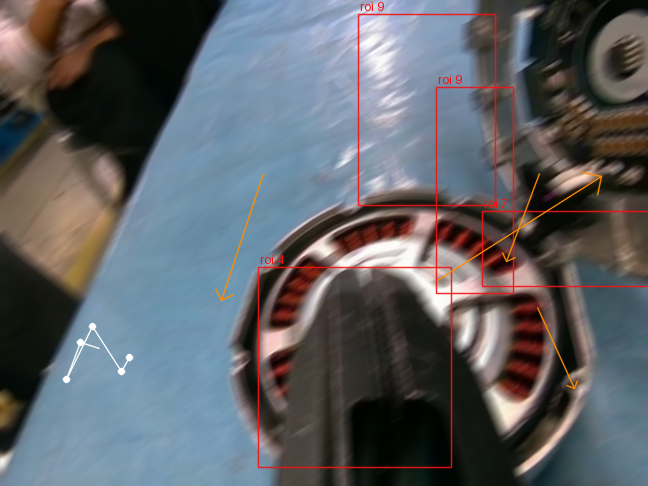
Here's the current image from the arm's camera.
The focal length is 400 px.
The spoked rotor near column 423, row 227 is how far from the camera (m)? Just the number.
0.134

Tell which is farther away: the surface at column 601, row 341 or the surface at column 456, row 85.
surface at column 456, row 85

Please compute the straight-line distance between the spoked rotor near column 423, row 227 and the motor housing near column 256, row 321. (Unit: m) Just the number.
0.064

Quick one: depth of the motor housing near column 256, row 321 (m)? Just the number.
0.133

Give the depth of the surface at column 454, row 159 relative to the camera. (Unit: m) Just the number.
0.196

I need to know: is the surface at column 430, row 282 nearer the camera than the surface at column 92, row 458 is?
Yes.

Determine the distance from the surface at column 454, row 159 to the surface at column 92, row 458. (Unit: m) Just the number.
0.199

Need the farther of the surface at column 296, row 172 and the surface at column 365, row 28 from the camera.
surface at column 365, row 28

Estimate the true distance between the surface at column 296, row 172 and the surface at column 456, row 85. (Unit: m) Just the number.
0.110

